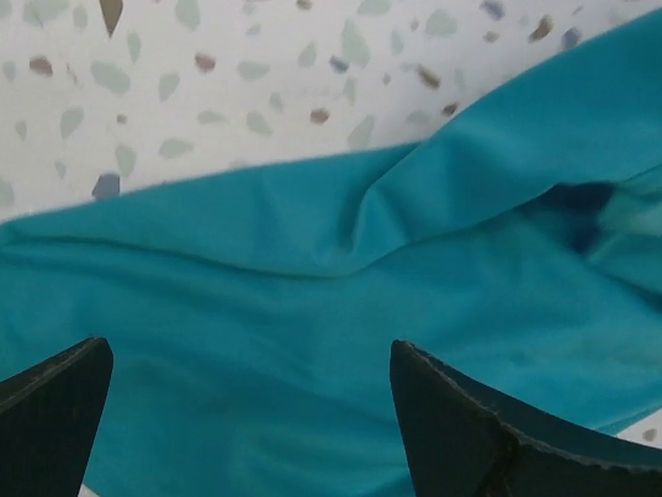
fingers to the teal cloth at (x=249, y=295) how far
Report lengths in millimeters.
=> 93
